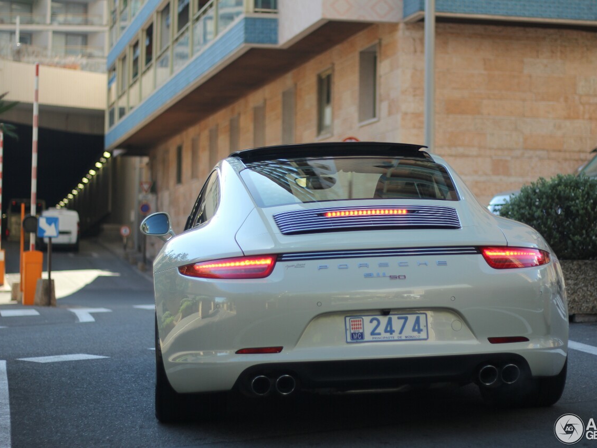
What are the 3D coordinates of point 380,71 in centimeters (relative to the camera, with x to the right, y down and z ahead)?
(165, -306, 1910)

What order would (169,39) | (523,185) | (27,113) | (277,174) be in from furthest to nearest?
(27,113) > (169,39) > (523,185) > (277,174)

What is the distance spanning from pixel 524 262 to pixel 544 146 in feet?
51.2

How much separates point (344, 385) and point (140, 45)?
3236 cm

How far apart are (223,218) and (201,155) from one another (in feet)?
94.3

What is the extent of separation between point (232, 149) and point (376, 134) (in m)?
10.6

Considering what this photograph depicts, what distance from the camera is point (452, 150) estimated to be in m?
18.8

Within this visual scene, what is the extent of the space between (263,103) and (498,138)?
8.88 metres

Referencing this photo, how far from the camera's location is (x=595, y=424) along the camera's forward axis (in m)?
4.49

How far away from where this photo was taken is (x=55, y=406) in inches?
215

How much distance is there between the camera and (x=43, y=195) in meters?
73.4

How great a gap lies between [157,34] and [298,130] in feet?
33.5

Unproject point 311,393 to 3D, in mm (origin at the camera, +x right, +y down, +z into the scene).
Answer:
(58, 755, 4223)

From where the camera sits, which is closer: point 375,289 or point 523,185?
point 375,289

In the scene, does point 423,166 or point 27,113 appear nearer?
point 423,166

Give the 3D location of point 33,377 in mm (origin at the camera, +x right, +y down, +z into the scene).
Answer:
(-1848, 1074, 6619)

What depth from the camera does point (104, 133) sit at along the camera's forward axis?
55.7 m

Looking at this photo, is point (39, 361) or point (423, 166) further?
point (39, 361)

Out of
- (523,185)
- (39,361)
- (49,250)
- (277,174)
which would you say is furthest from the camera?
(49,250)

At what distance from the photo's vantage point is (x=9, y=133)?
285 inches

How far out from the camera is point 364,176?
16.0 ft

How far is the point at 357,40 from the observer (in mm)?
20019

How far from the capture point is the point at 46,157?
203ft
